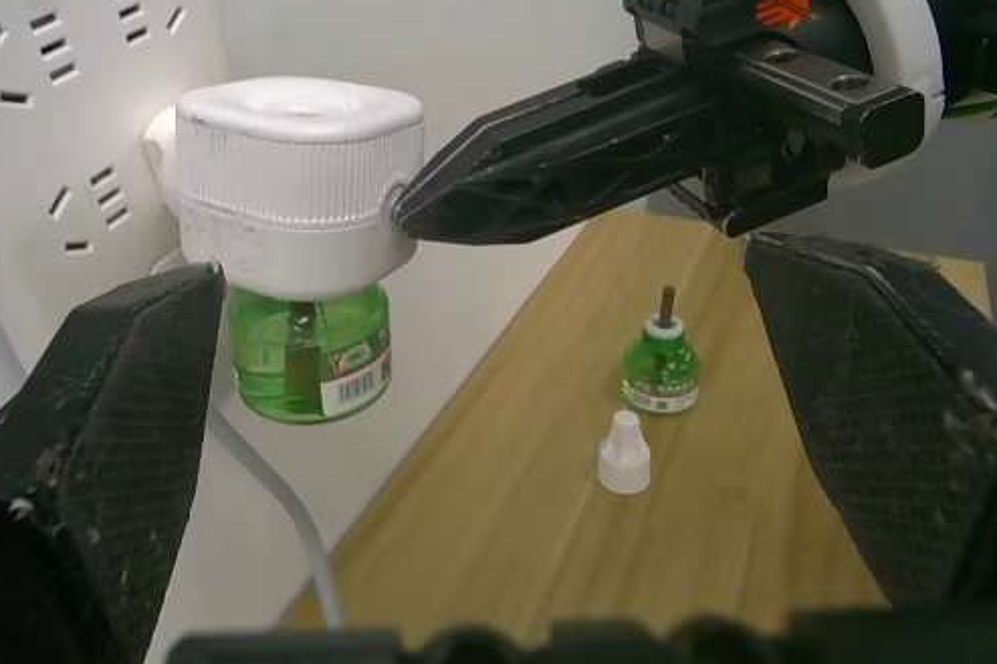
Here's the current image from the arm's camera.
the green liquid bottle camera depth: 17.6 cm
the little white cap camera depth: 40.1 cm
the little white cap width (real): 2.5 cm
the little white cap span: 4.4 cm
